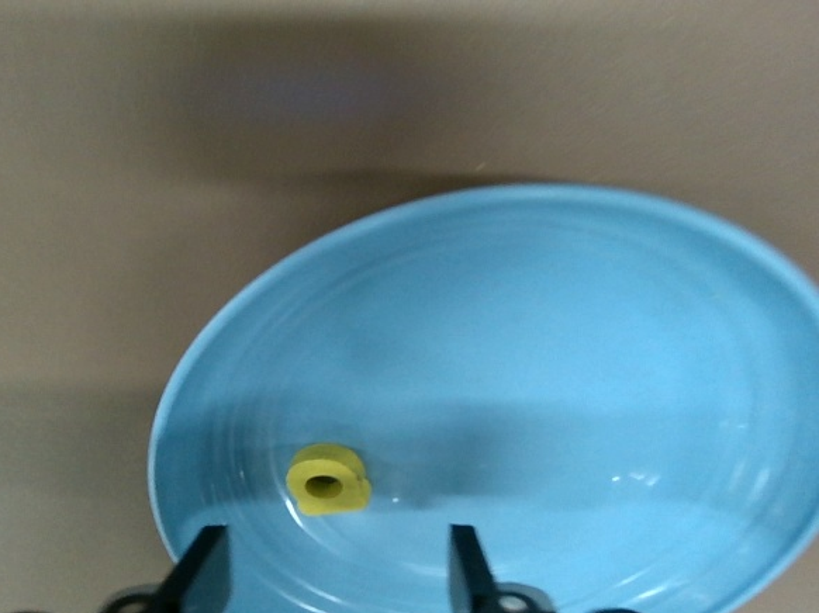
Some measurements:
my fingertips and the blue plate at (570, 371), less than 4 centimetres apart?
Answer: No.
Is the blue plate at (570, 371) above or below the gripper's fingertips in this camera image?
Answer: Above.
